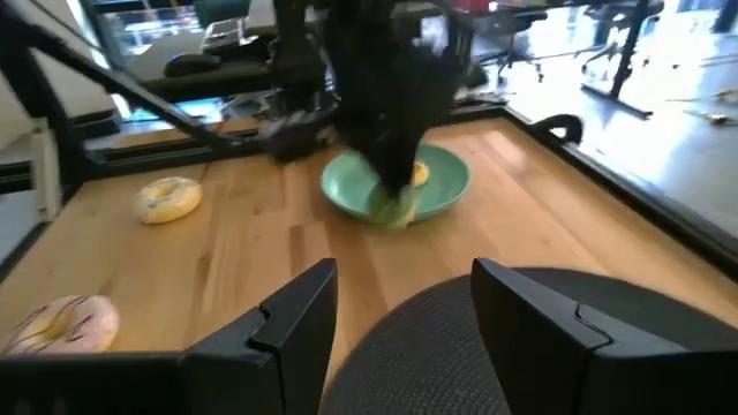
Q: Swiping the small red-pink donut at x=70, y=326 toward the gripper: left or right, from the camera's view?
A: right
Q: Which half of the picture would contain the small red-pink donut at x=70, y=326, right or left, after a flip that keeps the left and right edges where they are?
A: left
